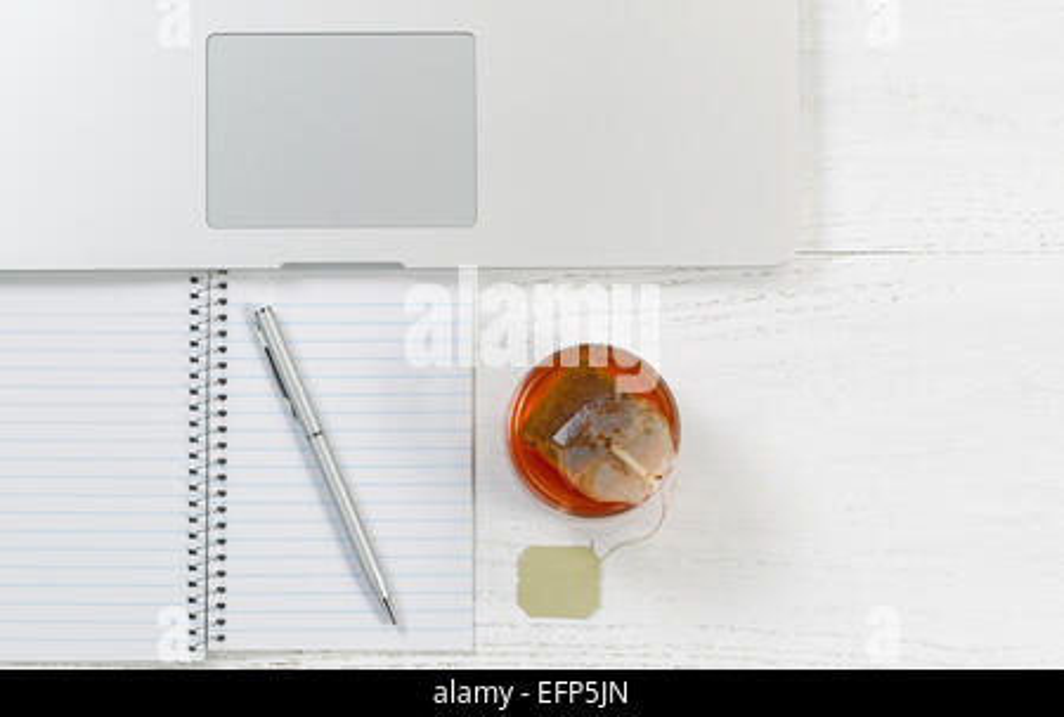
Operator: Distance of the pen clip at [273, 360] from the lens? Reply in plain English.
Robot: The depth of the pen clip at [273, 360] is 72.9 centimetres.
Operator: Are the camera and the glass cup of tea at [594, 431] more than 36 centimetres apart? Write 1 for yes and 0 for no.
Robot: 1
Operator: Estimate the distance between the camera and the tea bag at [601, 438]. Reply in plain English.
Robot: Relative to the camera, the tea bag at [601, 438] sits at a depth of 67.6 centimetres.
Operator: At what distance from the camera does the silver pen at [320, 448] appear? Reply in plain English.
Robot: The camera's distance to the silver pen at [320, 448] comes out to 72.7 centimetres.
